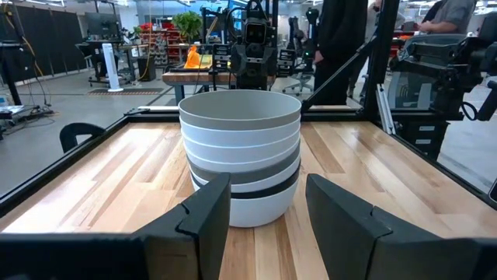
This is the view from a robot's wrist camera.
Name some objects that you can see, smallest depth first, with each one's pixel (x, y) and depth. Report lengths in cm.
1. white bowl: [211, 137]; 27.6 cm
2. white bowl: [226, 155]; 28.2 cm
3. white bowl: [201, 162]; 29.7 cm
4. white bowl: [270, 182]; 31.2 cm
5. white bowl: [245, 213]; 32.2 cm
6. gray bowl: [241, 110]; 39.5 cm
7. wooden workbench: [137, 175]; 47.3 cm
8. wooden workbench: [177, 80]; 170.7 cm
9. green potted plant: [189, 22]; 198.4 cm
10. orange plastic object: [193, 58]; 202.5 cm
11. black computer monitor: [102, 24]; 483.4 cm

